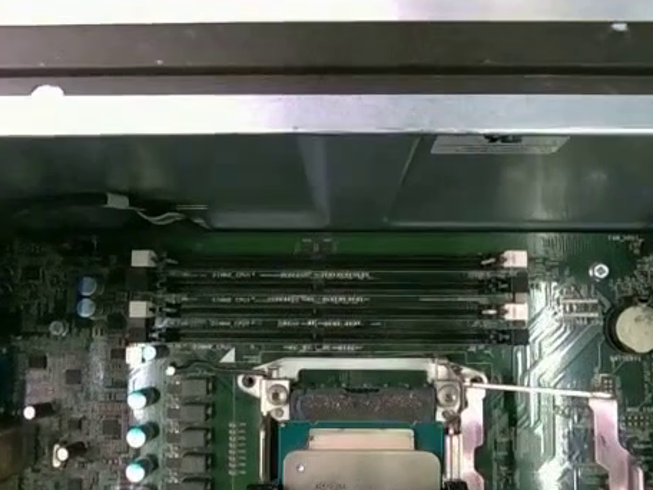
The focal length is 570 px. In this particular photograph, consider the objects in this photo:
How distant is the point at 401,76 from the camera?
0.094 meters

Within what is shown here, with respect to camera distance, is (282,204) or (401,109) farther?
(282,204)

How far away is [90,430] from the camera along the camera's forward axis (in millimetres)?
232

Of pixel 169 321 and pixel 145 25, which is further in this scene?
pixel 169 321

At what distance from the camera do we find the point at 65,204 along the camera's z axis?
190 millimetres

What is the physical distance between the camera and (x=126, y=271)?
24.0cm

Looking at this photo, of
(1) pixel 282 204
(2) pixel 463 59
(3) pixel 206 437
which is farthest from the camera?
(3) pixel 206 437

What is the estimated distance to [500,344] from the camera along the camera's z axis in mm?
230

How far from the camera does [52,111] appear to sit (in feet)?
0.310

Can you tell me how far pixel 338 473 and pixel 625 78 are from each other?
113 mm

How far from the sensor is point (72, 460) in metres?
0.231

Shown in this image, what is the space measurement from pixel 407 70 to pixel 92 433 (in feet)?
0.680

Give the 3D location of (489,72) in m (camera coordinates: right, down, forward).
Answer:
(0.026, -0.028, 0.094)

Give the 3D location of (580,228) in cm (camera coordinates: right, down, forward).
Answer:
(10.7, -0.7, 24.0)

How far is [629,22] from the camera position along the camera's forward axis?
9.3 cm

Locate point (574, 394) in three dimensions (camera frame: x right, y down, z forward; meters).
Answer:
(0.102, 0.061, 0.229)

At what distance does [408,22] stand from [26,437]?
0.222 m

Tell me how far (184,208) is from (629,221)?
6.95 inches

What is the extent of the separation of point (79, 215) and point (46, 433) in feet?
0.311

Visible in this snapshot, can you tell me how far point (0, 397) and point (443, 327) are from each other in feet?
0.611

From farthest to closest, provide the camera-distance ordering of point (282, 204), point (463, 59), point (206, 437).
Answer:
point (206, 437), point (282, 204), point (463, 59)

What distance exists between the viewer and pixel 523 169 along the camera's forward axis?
15.5cm
